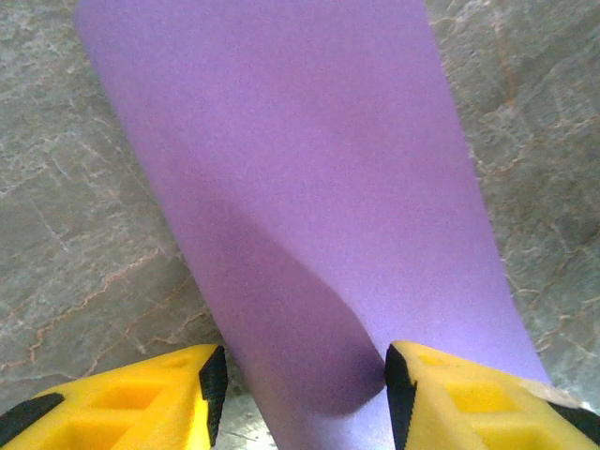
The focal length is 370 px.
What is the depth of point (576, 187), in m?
0.126
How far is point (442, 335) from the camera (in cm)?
11.4
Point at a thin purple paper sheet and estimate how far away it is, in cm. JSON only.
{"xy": [292, 127], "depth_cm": 10.0}
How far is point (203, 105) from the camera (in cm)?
9.4
